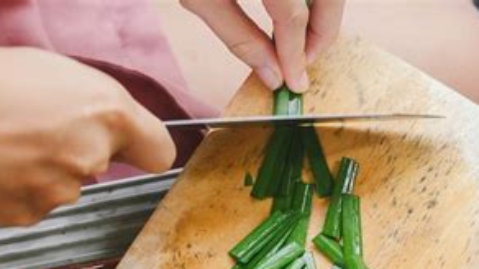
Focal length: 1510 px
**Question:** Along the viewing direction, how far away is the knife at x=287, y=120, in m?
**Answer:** About 0.898 meters.

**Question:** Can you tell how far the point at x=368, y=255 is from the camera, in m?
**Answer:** The depth is 0.894 meters.

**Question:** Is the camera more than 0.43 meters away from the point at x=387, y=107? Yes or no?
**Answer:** Yes

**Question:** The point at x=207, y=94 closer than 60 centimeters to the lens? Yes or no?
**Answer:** No

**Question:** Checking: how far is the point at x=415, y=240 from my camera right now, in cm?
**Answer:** Approximately 89.7 centimeters.

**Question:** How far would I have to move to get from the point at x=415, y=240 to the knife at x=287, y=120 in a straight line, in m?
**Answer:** Just about 0.104 meters.

